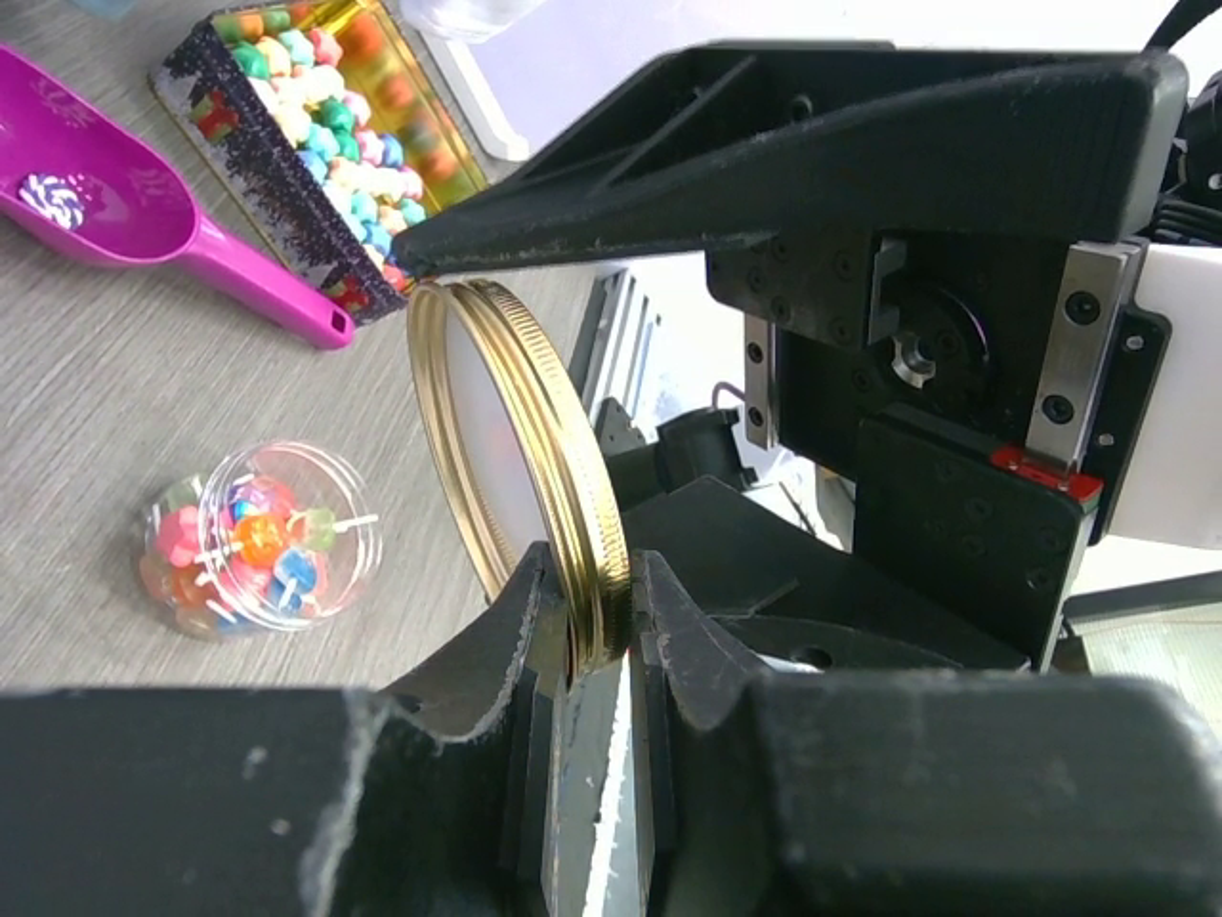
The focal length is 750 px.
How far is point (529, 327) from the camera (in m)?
0.121
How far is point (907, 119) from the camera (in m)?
0.109
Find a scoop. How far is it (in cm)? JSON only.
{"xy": [142, 218], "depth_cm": 33.5}
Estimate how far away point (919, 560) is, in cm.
17.2
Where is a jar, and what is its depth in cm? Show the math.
Position in the image: (260, 545)
Opposite edges: (219, 466), (301, 630)
Size in the image = √((301 − 219)² + (630 − 466)²) = 183 px
Real size ≈ 8.1 cm
Distance = focal length × real size ÷ size in the image = 750 × 8.1 ÷ 183 = 33.2 cm
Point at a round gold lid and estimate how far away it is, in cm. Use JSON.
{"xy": [548, 478], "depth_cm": 11.2}
